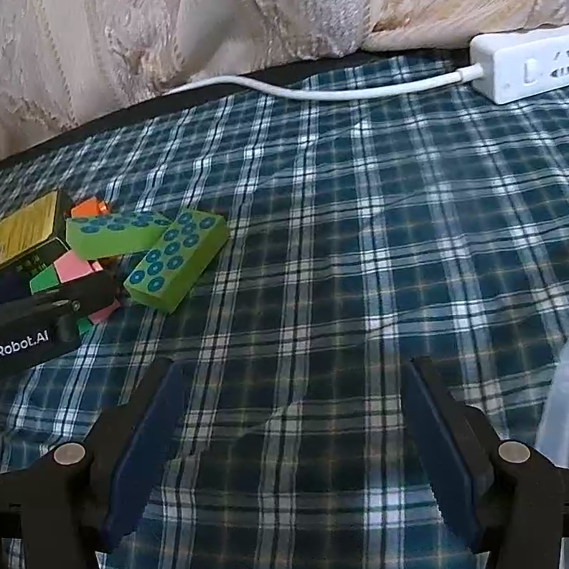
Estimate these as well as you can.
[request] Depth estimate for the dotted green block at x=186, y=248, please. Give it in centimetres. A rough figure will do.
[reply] Roughly 23cm from the viewpoint.
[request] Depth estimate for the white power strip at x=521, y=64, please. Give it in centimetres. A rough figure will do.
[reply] Roughly 26cm from the viewpoint.
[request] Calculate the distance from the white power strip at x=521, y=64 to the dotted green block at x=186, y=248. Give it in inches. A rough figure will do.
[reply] Looks like 10in.
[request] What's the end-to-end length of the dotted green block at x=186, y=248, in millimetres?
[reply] Roughly 63mm at its longest.
